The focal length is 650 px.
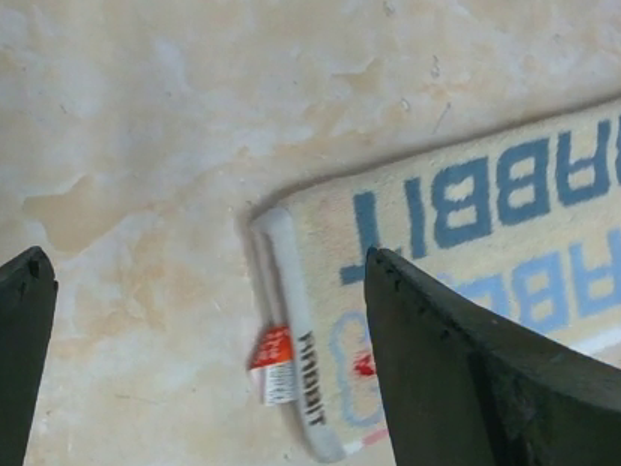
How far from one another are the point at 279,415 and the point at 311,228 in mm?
88

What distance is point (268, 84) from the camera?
0.944ft

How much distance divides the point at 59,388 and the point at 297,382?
0.355 feet

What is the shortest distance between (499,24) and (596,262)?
0.462 ft

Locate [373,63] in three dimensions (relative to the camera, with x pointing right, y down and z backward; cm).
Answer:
(2.9, -8.1, -31.0)

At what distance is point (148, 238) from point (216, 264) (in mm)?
33

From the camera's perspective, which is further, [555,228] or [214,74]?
[555,228]

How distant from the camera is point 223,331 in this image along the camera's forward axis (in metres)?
0.290

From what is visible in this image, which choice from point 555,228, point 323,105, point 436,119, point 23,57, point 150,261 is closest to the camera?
point 23,57

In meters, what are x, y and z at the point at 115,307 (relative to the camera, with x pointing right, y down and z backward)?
(-0.083, 0.032, -0.268)

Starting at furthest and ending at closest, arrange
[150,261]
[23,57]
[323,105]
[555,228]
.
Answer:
[555,228]
[323,105]
[150,261]
[23,57]

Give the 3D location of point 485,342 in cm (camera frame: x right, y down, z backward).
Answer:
(2.5, 1.5, -9.9)

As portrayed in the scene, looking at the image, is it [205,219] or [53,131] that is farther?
[205,219]

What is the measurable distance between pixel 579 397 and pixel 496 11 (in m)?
0.301

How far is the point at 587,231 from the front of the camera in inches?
14.79

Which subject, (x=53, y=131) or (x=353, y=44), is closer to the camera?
(x=53, y=131)

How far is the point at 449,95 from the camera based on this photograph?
0.331 m

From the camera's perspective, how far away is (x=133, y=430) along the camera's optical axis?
27.7 cm

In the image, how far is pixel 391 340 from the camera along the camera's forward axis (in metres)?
0.136

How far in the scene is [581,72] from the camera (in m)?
0.367

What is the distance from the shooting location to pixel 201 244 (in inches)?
11.09

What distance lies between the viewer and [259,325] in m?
0.298

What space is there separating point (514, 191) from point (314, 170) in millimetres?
112
